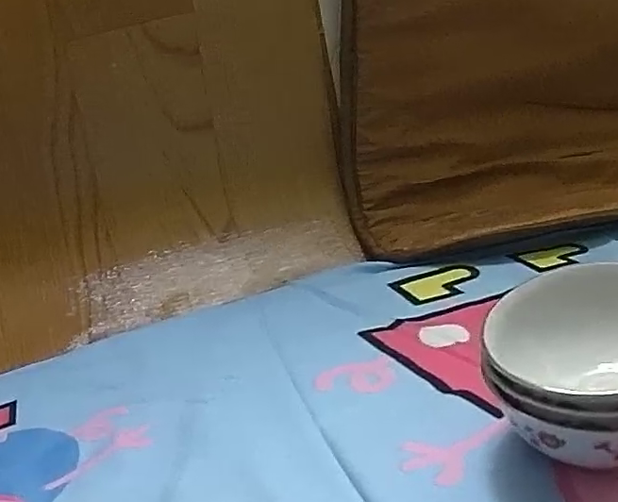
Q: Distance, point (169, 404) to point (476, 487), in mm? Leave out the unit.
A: 167
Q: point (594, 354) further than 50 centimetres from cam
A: no
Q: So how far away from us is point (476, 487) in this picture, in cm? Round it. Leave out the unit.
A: 25
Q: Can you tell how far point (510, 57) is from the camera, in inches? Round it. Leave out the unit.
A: 21
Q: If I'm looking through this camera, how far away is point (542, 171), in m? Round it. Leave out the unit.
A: 0.56
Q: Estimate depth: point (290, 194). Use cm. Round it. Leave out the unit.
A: 53
